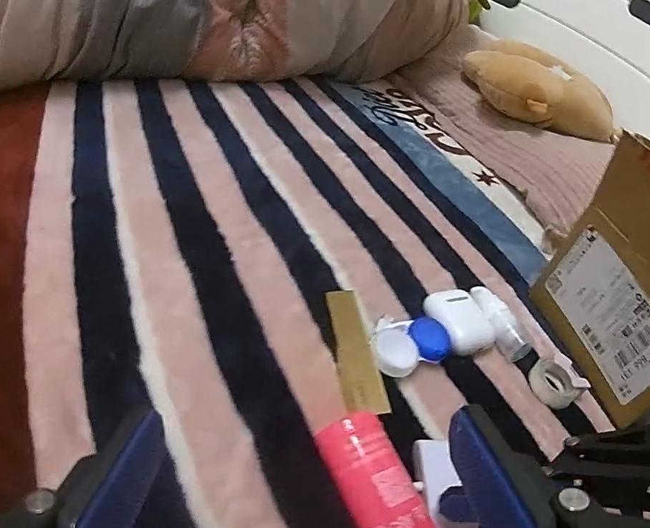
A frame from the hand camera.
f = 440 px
the point at (12, 114) depth	0.347 m
sensor-to-point at (325, 437) distance	0.188 m
viewer distance to the point at (445, 487)	0.194 m
nearer of the point at (239, 146) and the point at (164, 347)	the point at (164, 347)
the point at (148, 143) depth estimate	0.375 m
dist the point at (325, 437) to the point at (47, 136)	0.355 m
range the point at (12, 114) to the point at (164, 347)	0.331 m
viewer distance to the point at (47, 136)	0.336 m
